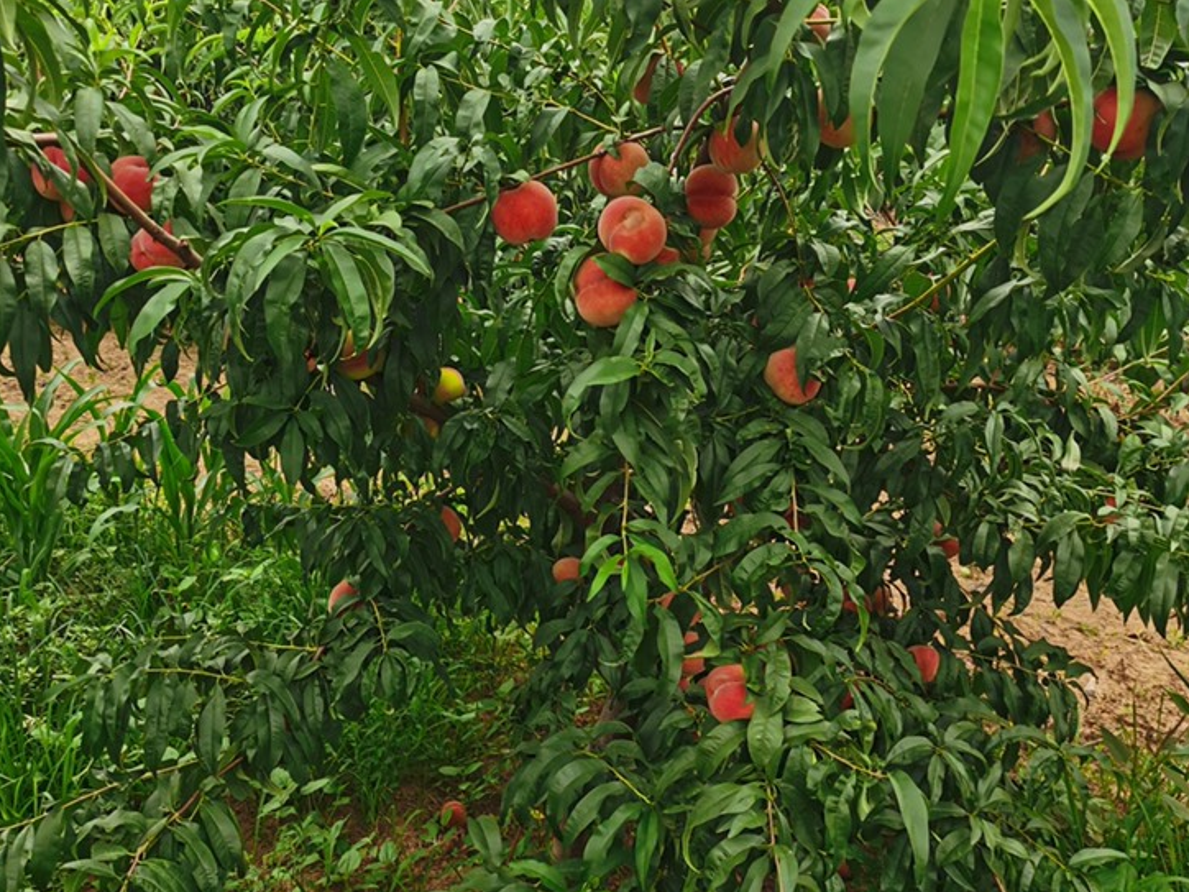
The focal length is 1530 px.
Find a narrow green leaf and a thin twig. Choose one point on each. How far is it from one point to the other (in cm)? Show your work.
Narrow green leaf: at (1071, 69), depth ≈ 79.8 cm
Thin twig: at (559, 166), depth ≈ 161.0 cm
Gap in the image plane ≈ 27.8 cm
Depth gap = 161.0 - 79.8 = 81.2 cm
Distance = √(gap in the image plane² + depth gap²) = √(27.8² + 81.2²) = 85.8 cm
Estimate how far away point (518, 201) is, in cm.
158.8
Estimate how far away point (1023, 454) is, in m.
1.817
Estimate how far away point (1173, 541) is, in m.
1.798
